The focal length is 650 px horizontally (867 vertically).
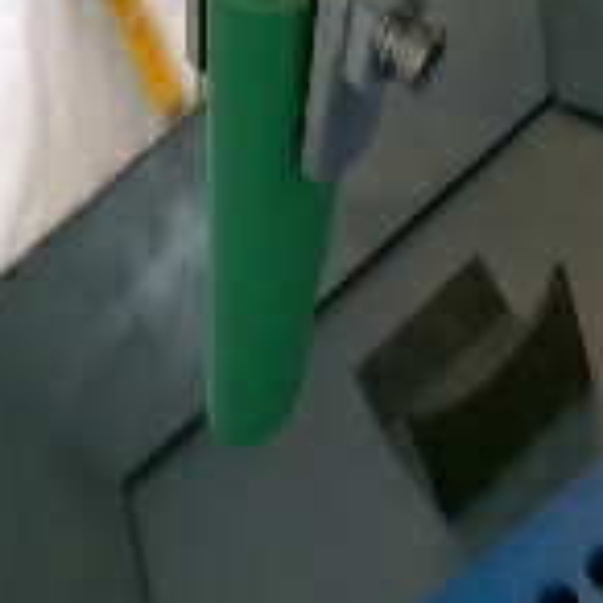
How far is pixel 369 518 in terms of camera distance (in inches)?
18.25

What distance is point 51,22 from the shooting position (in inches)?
26.07

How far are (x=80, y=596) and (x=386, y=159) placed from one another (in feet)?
1.32

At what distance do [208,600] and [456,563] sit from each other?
18.0 centimetres

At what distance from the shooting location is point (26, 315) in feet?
2.05

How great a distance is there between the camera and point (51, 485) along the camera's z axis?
54.8 centimetres

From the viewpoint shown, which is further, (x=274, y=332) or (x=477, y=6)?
(x=477, y=6)

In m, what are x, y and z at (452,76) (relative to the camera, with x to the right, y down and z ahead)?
(0.152, -0.172, 0.660)

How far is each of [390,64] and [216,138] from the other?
4.9 centimetres

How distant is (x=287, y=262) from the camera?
0.17 m

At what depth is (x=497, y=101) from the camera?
65.3 centimetres

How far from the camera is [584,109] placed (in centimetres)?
62.3

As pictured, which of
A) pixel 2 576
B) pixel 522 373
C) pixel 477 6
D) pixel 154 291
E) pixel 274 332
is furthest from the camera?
pixel 477 6

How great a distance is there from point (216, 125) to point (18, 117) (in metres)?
0.62

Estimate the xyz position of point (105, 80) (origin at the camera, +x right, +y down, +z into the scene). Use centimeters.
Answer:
(-22.3, -18.9, 70.7)

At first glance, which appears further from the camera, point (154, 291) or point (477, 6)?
point (477, 6)

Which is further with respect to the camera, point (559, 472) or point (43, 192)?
point (43, 192)

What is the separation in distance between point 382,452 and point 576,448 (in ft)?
0.43

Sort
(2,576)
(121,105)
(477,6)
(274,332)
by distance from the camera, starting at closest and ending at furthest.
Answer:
(274,332)
(2,576)
(477,6)
(121,105)

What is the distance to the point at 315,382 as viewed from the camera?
1.871ft

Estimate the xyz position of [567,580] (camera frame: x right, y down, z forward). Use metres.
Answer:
(0.124, 0.098, 0.327)

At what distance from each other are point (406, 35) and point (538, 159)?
1.794 ft

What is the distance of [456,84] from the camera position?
658 mm
